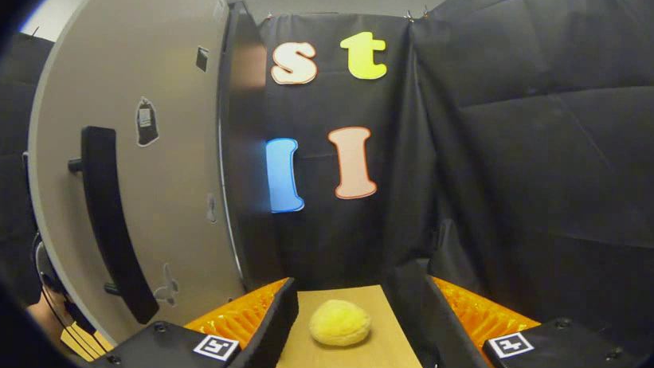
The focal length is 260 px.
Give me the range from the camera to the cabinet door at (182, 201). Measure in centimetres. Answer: Somewhere near 28.7 cm.
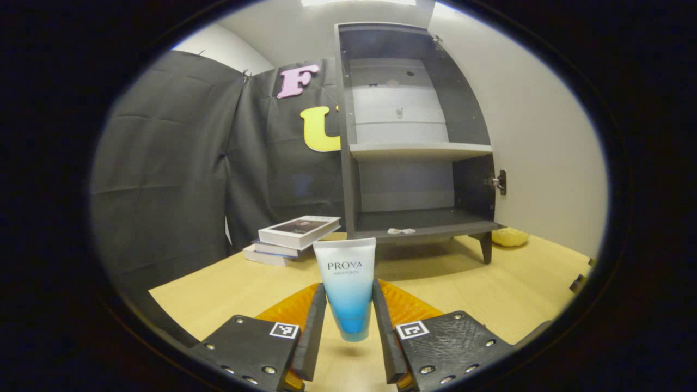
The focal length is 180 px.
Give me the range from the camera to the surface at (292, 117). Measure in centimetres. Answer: Somewhere near 90.5 cm.
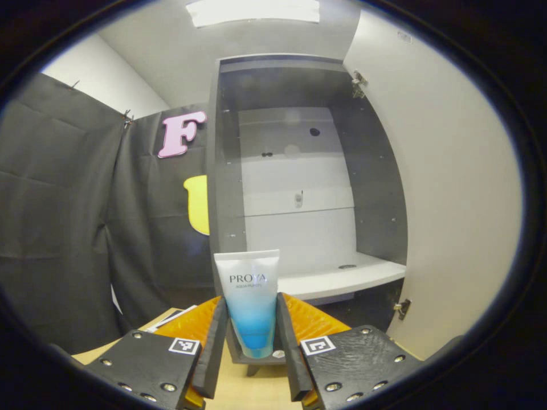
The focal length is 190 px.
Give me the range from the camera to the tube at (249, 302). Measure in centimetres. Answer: Somewhere near 12.4 cm.
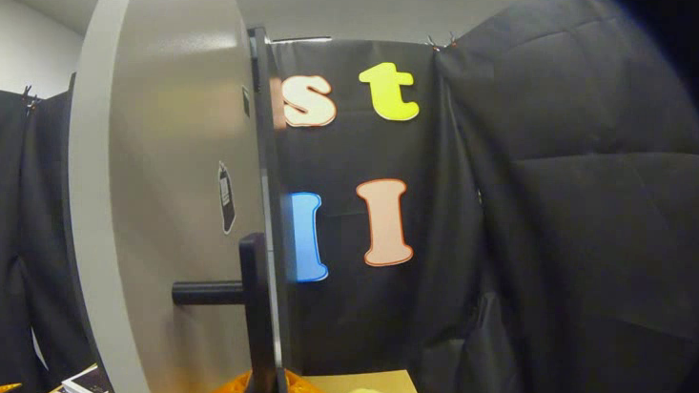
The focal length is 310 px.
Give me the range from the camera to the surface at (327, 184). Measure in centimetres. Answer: Somewhere near 98.7 cm.
